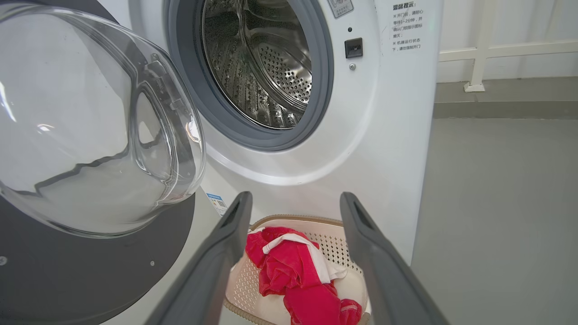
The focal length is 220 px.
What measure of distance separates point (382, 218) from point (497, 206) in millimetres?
371

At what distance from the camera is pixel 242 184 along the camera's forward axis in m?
0.574

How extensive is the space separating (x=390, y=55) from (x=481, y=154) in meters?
0.677

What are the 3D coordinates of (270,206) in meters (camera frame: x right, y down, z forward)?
(-0.045, 0.119, 0.577)

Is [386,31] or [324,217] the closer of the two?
[386,31]

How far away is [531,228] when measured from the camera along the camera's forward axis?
18.68 inches

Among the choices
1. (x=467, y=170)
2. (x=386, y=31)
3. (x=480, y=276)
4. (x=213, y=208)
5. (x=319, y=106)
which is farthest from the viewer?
(x=213, y=208)

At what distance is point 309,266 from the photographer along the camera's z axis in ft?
1.378

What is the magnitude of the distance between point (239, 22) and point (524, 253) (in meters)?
0.871

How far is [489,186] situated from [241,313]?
704mm

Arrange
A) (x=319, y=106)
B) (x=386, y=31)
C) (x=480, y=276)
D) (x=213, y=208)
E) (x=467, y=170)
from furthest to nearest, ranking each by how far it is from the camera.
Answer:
(x=213, y=208)
(x=467, y=170)
(x=480, y=276)
(x=319, y=106)
(x=386, y=31)

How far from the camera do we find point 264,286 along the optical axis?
447 mm

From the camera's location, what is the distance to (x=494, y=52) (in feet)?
2.628

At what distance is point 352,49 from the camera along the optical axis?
288 mm

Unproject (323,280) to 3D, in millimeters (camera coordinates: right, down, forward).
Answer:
(65, 222, 405)

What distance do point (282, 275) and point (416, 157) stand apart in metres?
0.327

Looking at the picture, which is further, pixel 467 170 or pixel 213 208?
pixel 213 208

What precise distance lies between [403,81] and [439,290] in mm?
427

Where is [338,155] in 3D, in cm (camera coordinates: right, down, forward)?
(9.1, -0.8, 39.6)

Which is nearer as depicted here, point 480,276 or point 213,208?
point 480,276

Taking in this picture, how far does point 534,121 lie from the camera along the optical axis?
750mm

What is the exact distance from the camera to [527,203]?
523 millimetres

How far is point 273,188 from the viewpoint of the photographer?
0.524m
